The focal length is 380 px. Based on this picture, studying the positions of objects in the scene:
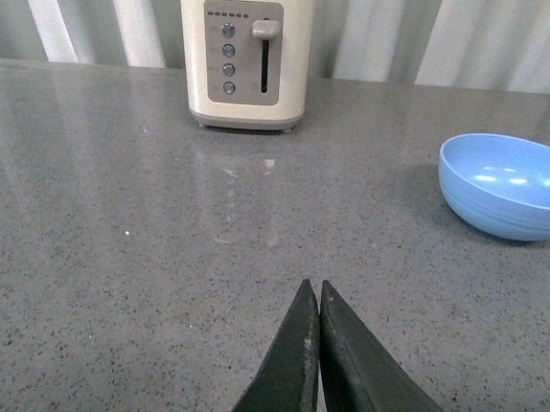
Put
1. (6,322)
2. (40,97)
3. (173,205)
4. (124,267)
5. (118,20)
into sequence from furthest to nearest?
(118,20), (40,97), (173,205), (124,267), (6,322)

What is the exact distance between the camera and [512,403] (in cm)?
20.7

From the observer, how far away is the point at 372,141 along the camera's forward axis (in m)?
0.498

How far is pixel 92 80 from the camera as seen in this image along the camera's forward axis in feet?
2.182

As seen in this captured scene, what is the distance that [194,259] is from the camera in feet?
0.965

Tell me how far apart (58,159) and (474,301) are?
0.428 m

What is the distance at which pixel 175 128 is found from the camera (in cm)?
50.1

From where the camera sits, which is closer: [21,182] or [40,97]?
[21,182]

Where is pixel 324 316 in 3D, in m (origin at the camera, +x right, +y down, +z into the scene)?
(0.011, 0.024, 0.084)

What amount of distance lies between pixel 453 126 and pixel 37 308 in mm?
550

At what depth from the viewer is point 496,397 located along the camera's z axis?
21.0cm

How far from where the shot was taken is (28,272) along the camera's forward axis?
0.275 metres

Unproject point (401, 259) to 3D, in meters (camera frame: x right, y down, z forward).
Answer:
(0.101, 0.043, 0.305)

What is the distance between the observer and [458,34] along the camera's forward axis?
0.668 m

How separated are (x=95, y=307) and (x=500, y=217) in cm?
30.3

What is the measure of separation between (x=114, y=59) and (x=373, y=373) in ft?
2.708

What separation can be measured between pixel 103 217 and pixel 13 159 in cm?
17.1

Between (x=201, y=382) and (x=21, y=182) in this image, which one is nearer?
(x=201, y=382)

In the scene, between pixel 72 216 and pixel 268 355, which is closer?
pixel 268 355

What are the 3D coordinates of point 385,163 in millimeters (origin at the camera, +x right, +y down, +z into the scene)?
(129, -50, 446)

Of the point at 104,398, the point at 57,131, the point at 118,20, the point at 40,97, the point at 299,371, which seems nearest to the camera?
the point at 299,371

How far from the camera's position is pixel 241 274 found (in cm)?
28.3

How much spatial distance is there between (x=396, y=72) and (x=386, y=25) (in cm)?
9.5
